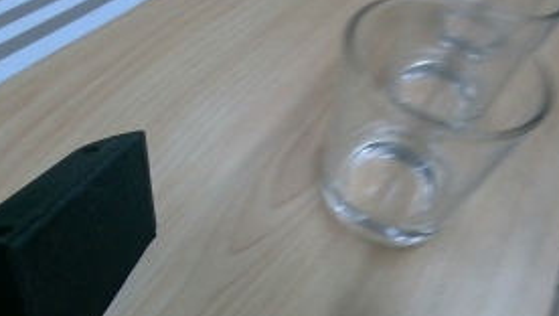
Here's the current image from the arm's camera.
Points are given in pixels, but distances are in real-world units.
Q: Tell me how far it is between the spot at pixel <163, 171> and the spot at pixel <244, 49>. Roughly is fine.
A: That's roughly 10 cm.
Q: Looking from the camera, how much further away is the spot at pixel <312, 11> than the spot at pixel <448, 177>? Roughly is fine.
A: About 10 cm.
Q: Compare the depth of the spot at pixel <88, 250> and the spot at pixel <260, 124>. Which is farther?
A: The spot at pixel <260, 124> is deeper.
Q: Is the spot at pixel <244, 49> nearer to the camera than the spot at pixel <163, 171>, or the other way round?
A: The closer one is the spot at pixel <163, 171>.
Q: Check whether the distance from the camera to the spot at pixel <462, 77> is below 40 cm.
A: yes
Q: Could you tell me how far apart the spot at pixel <260, 124> and the spot at pixel <312, 11> really are? Roughly is fine.
A: I get 11 cm.
